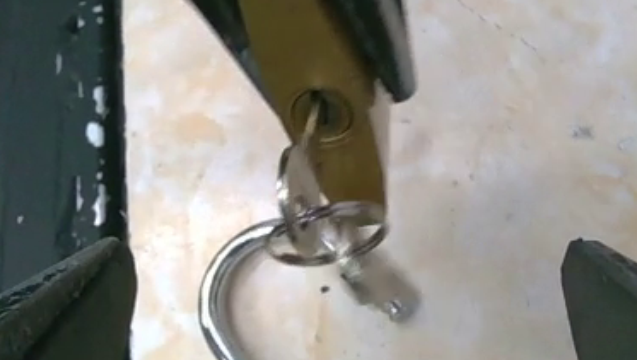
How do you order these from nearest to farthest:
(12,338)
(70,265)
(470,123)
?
(12,338), (70,265), (470,123)

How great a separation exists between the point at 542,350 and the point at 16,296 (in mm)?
157

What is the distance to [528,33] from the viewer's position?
0.266 metres

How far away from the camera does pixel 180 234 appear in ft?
0.882

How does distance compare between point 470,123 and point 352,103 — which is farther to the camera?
point 470,123

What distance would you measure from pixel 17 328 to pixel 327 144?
0.066 m

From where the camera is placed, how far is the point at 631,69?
0.818 ft

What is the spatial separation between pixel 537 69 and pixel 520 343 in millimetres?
99

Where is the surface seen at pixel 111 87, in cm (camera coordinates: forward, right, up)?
(31.0, -8.4, 3.8)

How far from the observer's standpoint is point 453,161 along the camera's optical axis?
25.2cm

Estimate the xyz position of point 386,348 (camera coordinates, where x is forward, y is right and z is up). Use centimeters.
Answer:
(23.2, 2.2, -5.3)

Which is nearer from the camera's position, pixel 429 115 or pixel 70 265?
pixel 70 265

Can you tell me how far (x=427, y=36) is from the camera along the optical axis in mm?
277

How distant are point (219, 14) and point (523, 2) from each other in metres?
0.171

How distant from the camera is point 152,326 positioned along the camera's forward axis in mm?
257

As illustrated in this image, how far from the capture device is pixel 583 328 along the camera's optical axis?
0.447ft

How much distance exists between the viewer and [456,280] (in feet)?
0.771

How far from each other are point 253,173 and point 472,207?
3.17 inches

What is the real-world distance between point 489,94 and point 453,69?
1.7 centimetres

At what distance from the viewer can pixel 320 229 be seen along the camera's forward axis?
0.149 metres

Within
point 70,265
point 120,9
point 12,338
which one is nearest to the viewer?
point 12,338

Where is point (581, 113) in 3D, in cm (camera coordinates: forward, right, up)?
(24.7, 9.1, 2.3)

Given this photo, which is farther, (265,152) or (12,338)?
(265,152)
